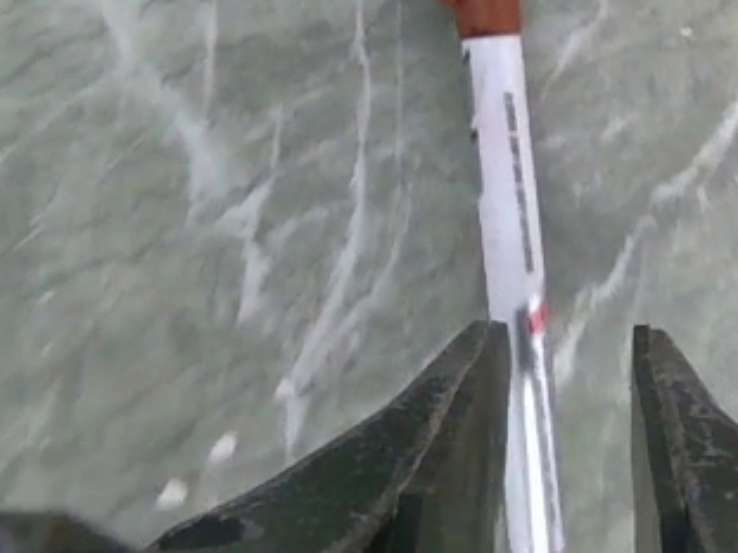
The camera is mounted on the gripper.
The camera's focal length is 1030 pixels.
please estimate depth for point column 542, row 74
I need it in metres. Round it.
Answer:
Approx. 0.18 metres.
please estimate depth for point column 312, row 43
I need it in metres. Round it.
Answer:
Approx. 0.17 metres.
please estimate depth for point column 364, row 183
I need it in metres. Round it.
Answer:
Approx. 0.18 metres.
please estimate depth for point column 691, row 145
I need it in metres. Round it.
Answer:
Approx. 0.19 metres.
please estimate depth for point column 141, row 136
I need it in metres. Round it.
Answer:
Approx. 0.17 metres.
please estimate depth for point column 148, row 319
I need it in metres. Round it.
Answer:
Approx. 0.18 metres.
